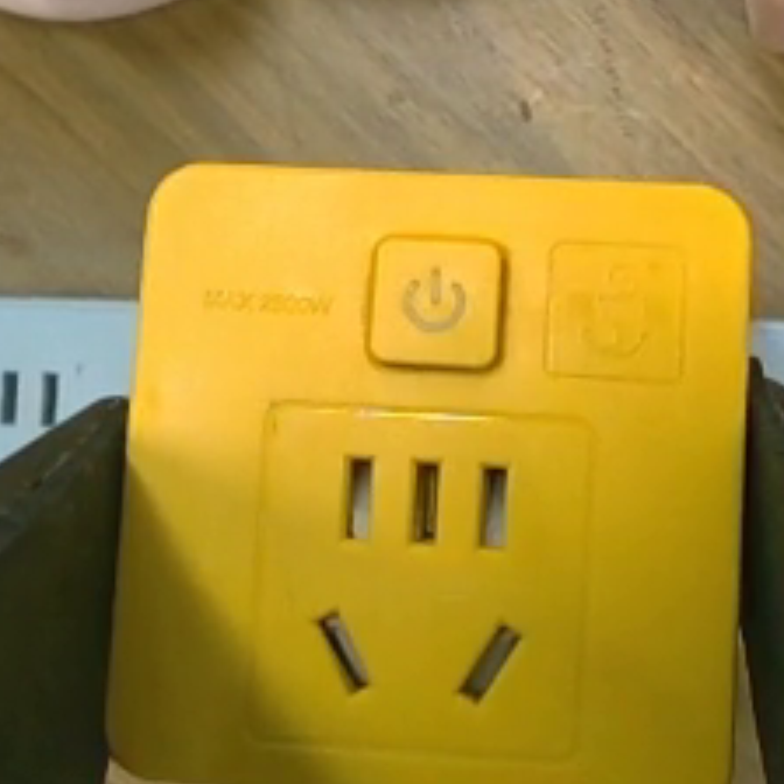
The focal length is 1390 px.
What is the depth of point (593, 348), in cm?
12.7
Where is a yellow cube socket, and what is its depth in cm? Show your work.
Position in the image: (435, 502)
Endpoints: (132, 478), (741, 504)
Apparent span = √((741 − 132)² + (504 − 478)²) = 610 px
True span ≈ 5.6 cm
Depth = focal length × true span ÷ apparent span = 1390 × 5.6 ÷ 610 = 12.8 cm
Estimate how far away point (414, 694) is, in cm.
12.7
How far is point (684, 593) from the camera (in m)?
0.127
